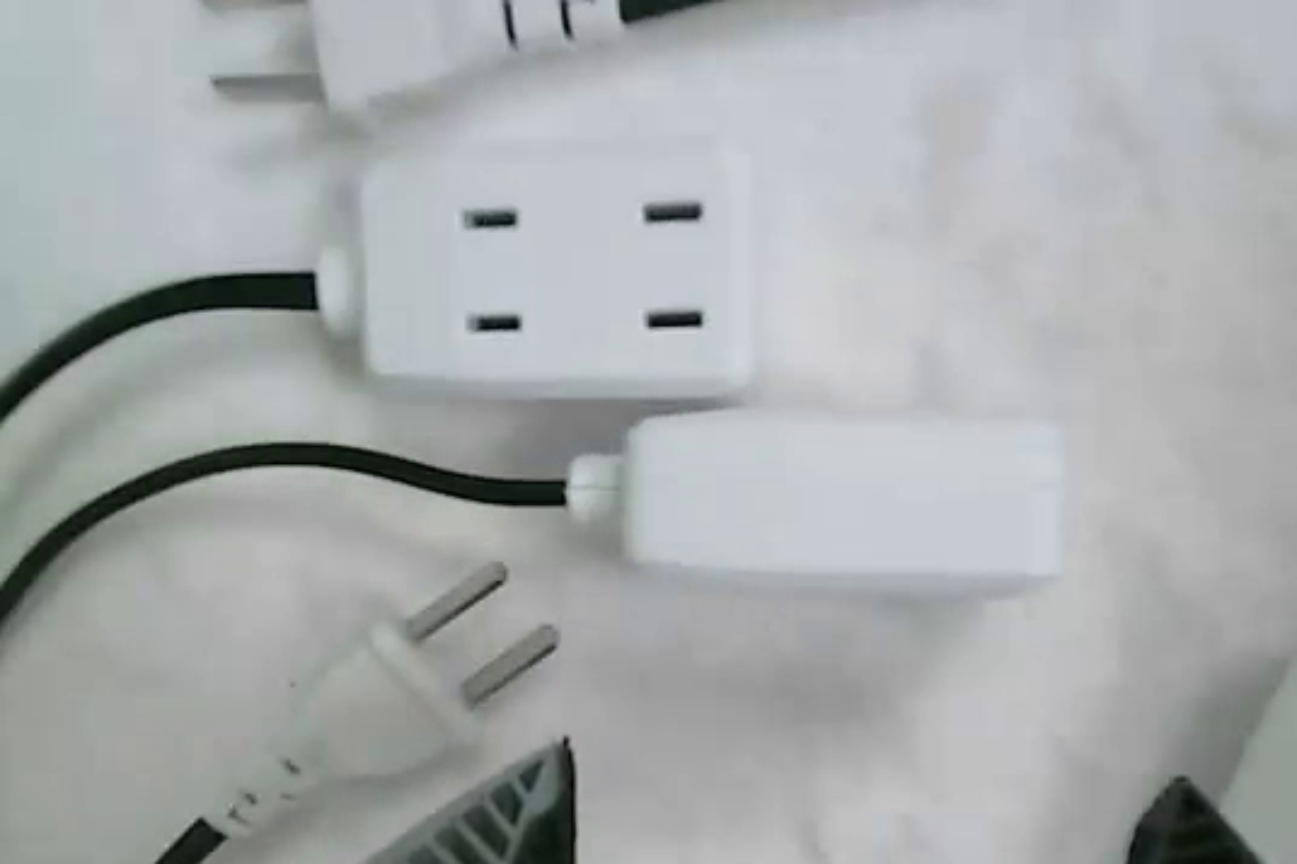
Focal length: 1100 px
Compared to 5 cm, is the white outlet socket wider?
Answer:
no
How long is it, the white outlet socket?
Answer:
around 4.4 cm
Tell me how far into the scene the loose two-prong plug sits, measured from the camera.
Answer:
Its depth is about 13.6 cm.
